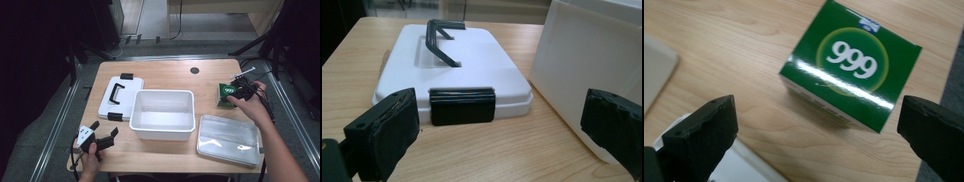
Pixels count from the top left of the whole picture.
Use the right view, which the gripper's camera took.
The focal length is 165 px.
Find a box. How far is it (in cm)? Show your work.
Location: (851, 82)
Endpoints: (799, 41), (899, 95)
Span in pixels = √((899 - 799)² + (95 - 41)²) = 114 px
True span ≈ 8.4 cm
Distance = focal length × true span / span in pixels = 165 × 8.4 / 114 = 12.2 cm
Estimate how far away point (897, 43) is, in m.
0.13
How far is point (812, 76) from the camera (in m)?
0.12
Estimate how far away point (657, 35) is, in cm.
20.7
